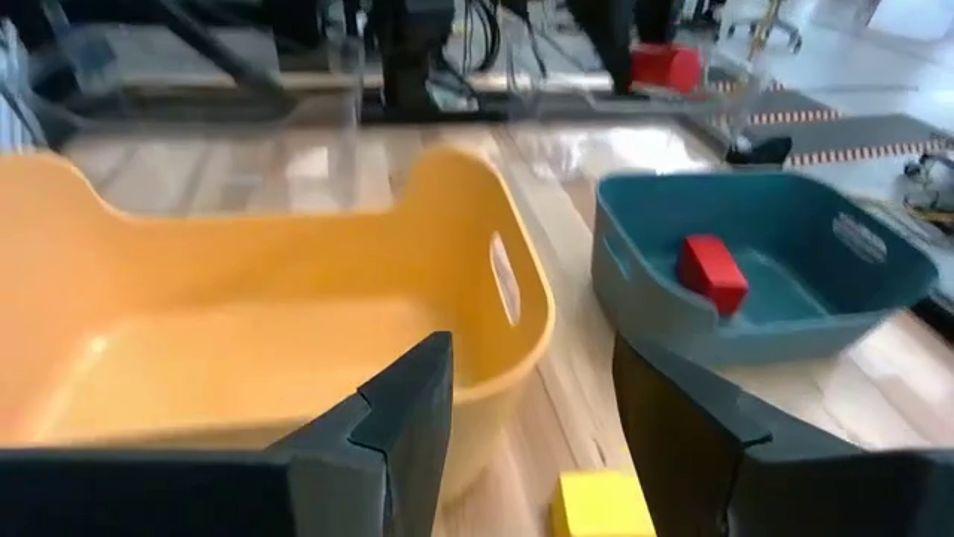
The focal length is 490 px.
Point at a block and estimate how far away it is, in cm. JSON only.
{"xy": [710, 273], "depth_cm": 36.2}
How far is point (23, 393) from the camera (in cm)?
25.6
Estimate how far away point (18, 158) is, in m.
0.24
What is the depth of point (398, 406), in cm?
7.1
